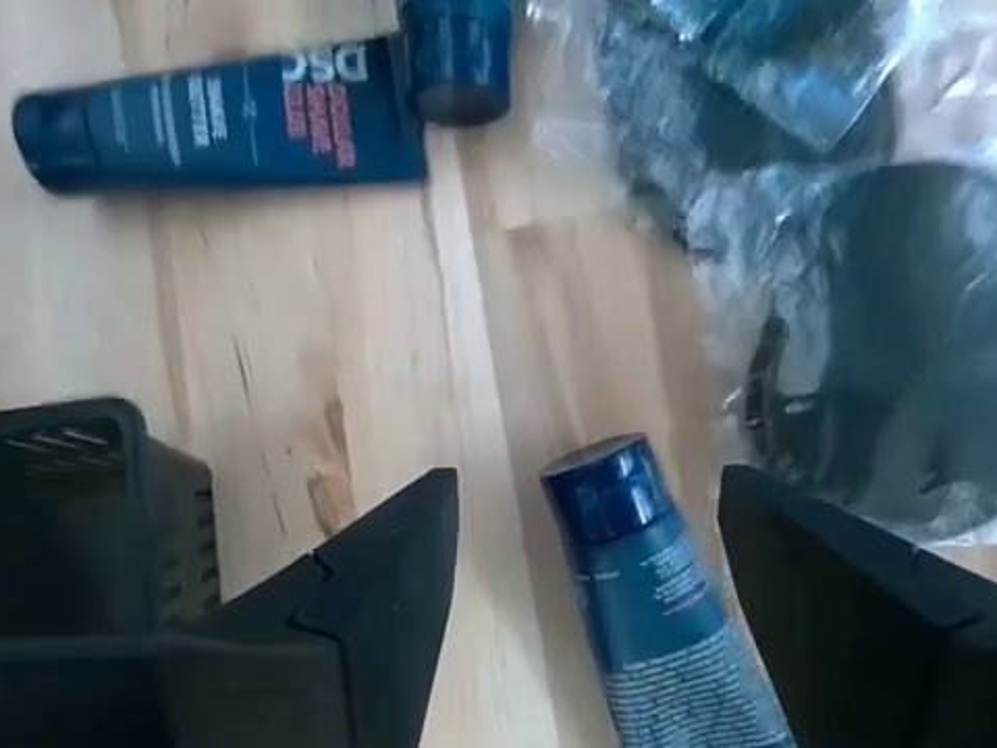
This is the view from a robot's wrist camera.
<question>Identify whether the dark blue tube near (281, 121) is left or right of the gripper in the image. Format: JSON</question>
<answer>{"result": "left"}</answer>
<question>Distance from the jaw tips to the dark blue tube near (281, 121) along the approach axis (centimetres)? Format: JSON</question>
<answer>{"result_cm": 9.7}</answer>
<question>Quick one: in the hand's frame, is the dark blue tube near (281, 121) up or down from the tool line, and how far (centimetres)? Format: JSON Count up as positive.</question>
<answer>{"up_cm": 5.6}</answer>
